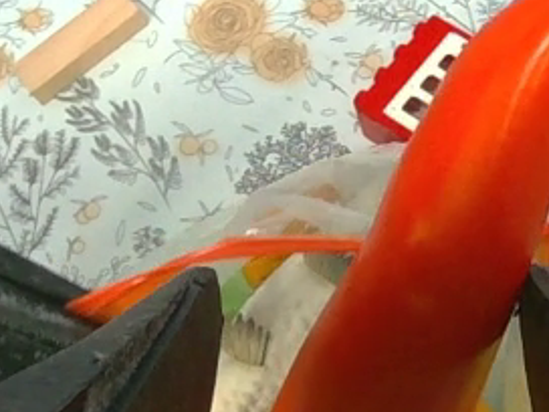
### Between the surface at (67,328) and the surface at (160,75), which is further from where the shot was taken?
The surface at (160,75)

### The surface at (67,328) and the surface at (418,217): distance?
2.6 in

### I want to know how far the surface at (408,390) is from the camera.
5.4 in

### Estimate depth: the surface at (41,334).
6.0 in

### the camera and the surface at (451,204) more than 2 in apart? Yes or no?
Yes

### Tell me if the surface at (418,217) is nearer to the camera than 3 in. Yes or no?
No

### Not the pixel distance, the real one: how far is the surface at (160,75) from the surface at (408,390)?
14.7 in

